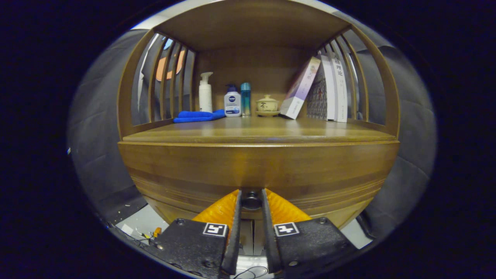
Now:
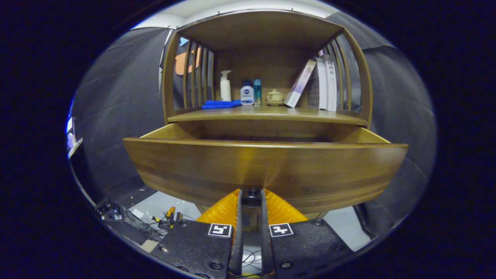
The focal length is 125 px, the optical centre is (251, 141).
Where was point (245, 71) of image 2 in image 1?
[230, 73]
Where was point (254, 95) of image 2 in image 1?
[241, 103]
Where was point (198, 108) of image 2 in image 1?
[170, 121]
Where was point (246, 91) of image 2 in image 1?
[231, 98]
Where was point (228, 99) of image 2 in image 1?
[209, 109]
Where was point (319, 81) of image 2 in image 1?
[326, 84]
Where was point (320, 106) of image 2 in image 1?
[328, 116]
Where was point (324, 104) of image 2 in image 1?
[333, 113]
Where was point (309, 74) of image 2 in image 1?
[313, 74]
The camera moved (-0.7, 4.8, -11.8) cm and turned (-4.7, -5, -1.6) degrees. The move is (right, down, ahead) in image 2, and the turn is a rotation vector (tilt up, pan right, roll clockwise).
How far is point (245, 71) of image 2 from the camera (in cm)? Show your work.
Same point in image 1: (230, 73)
Lens distortion: too large to triangulate
Estimated depth ~ 51.4 cm
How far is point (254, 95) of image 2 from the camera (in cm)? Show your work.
Same point in image 1: (241, 103)
Lens distortion: too large to triangulate
Estimated depth ~ 53.8 cm
